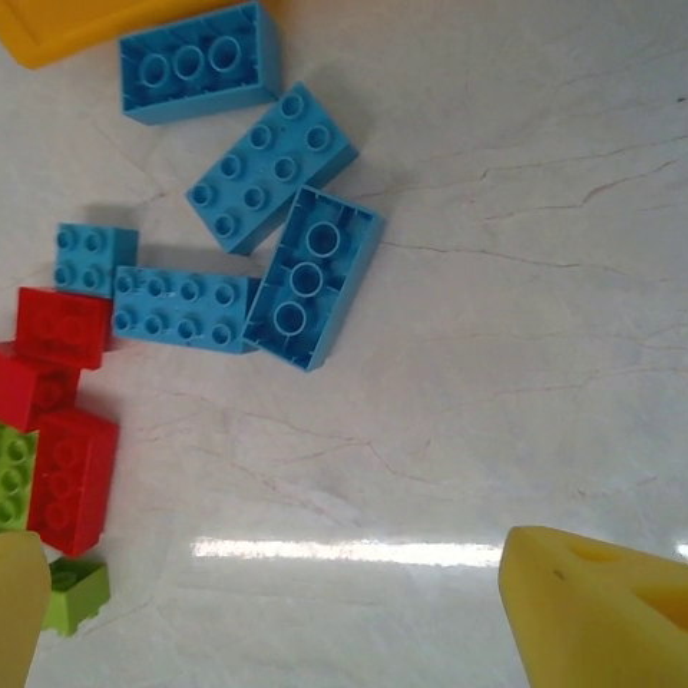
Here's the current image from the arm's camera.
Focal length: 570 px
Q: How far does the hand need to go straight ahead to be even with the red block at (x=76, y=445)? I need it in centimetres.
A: 14.7 cm
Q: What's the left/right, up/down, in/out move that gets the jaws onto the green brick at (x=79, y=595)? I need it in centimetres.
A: Left by 9.0 cm / down by 15.4 cm / forward by 12.0 cm
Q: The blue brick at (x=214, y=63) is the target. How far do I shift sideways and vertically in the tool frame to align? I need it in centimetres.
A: Left by 2.1 cm / up by 7.5 cm
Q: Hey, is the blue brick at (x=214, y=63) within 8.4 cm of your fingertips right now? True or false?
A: False
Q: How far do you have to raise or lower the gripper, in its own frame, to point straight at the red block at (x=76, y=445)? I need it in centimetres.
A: Down by 8.5 cm
